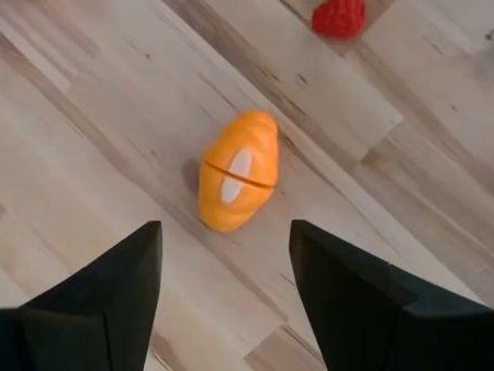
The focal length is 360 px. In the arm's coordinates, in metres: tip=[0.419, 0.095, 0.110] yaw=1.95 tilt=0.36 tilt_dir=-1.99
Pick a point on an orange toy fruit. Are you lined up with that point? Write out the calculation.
Orange toy fruit: pixel (239, 172)
Going straight down, the gripper lands at: (257, 193)
Gap right in the picture: about -0.009 m
Gap up in the picture: about 0.011 m
Picture right, in the arm's axes = (cos(yaw), sin(yaw)) = (cos(1.95), sin(1.95)) = (-0.370, 0.929)
Picture up, in the arm's axes = (-sin(yaw), cos(yaw)) = (-0.929, -0.370)
Move = gap right * picture right + gap up * picture up = -0.009 * (-0.370, 0.929) + 0.011 * (-0.929, -0.370) = (-0.007, -0.012) m
New position = tip + move = (0.419, 0.095) + (-0.007, -0.012) = (0.412, 0.083) m
Length of the move = sqrt((-0.007)^2 + (-0.012)^2) = 0.014 m
Lined up (within 0.02 m)? 0.014 < 0.02, so yes
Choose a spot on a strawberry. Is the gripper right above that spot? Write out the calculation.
Strawberry: pixel (338, 15)
Going straight down, the gripper lands at: (257, 193)
Gap right in the picture: about 0.038 m
Gap up in the picture: about 0.093 m
Picture right, in the arm's axes = (cos(yaw), sin(yaw)) = (cos(1.95), sin(1.95)) = (-0.370, 0.929)
Picture up, in the arm's axes = (-sin(yaw), cos(yaw)) = (-0.929, -0.370)
Move = gap right * picture right + gap up * picture up = 0.038 * (-0.370, 0.929) + 0.093 * (-0.929, -0.370) = (-0.100, 0.001) m
New position = tip + move = (0.419, 0.095) + (-0.100, 0.001) = (0.319, 0.096) m
Length of the move = sqrt((-0.100)^2 + 0.001^2) = 0.100 m
Lined up (within 0.02 m)? 0.100 >= 0.02, so no
